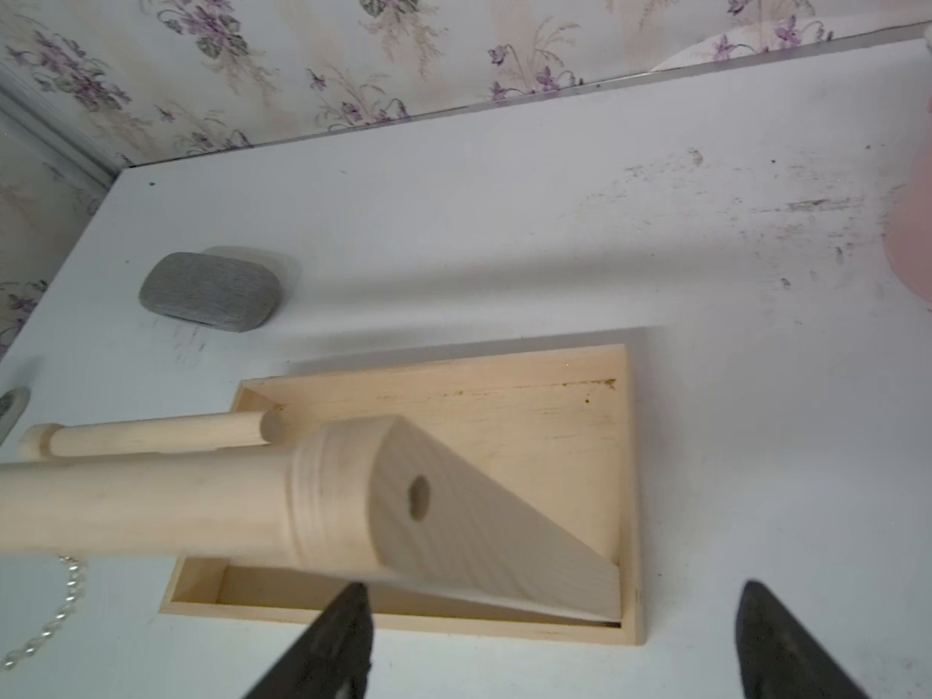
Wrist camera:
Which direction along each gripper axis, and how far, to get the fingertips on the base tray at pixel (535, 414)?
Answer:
left: 0.7 centimeters, then down: 12.3 centimeters, then forward: 22.3 centimeters
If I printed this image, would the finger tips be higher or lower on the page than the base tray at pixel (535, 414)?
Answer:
lower
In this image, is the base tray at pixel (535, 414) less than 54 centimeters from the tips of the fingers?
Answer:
yes
